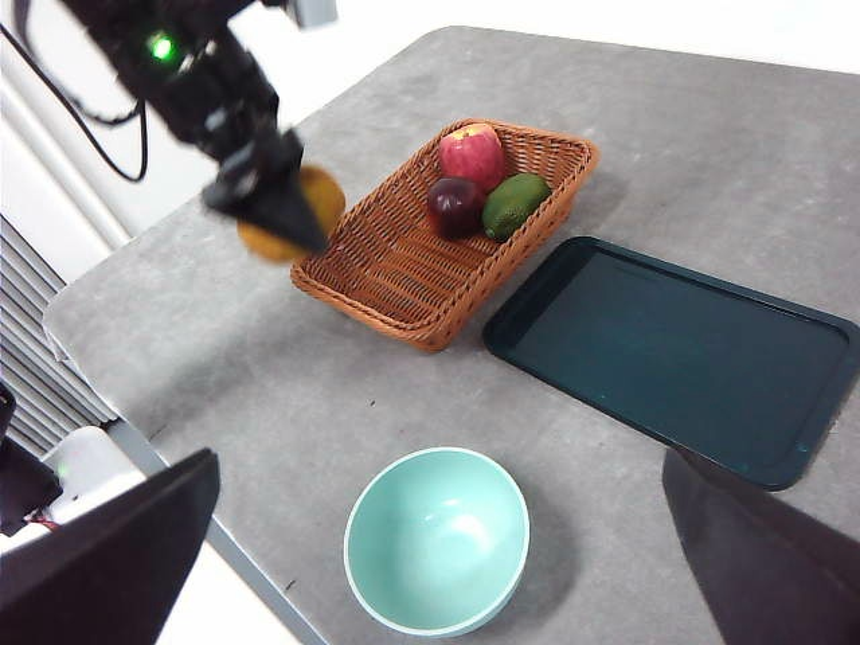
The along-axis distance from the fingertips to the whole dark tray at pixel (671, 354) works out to 34.0 cm.
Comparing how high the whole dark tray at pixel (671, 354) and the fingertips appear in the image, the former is higher.
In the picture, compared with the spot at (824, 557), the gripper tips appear higher.
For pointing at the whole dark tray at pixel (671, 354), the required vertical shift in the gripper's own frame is down.
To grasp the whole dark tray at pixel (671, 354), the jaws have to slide right.
